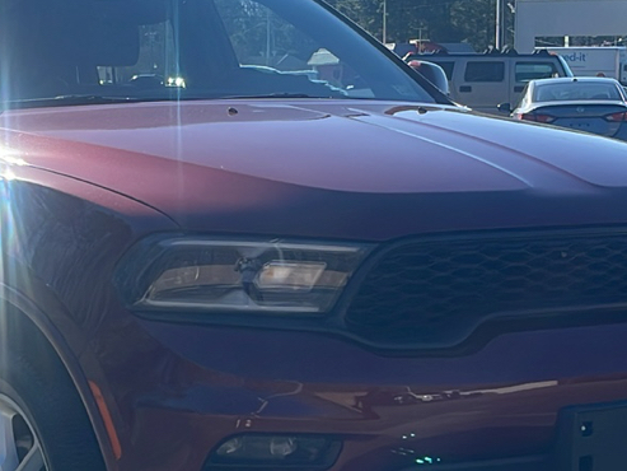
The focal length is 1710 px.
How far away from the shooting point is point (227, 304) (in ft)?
10.9

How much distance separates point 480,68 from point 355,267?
32.0 meters

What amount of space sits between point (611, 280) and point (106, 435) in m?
1.09

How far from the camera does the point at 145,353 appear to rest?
330 centimetres

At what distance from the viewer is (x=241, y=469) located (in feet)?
10.6

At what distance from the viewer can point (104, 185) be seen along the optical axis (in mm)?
3553

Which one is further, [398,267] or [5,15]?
[5,15]

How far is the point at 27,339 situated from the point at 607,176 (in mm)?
1310

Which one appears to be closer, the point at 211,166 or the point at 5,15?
the point at 211,166

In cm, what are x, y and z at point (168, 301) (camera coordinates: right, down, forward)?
(-28, 13, 334)

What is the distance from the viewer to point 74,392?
138 inches

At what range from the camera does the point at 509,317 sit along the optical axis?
342 cm

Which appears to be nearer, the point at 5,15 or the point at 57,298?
the point at 57,298

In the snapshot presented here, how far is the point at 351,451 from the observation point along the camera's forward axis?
3.23 metres

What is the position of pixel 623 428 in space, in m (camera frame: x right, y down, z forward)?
(0.61, 0.38, 3.45)

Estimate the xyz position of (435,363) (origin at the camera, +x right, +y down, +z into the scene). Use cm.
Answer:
(23, 25, 329)

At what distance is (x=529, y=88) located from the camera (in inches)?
1017

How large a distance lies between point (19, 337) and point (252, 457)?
0.68m

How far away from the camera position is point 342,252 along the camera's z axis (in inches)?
131

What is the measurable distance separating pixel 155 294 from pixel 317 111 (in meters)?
1.19

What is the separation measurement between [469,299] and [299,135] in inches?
28.6
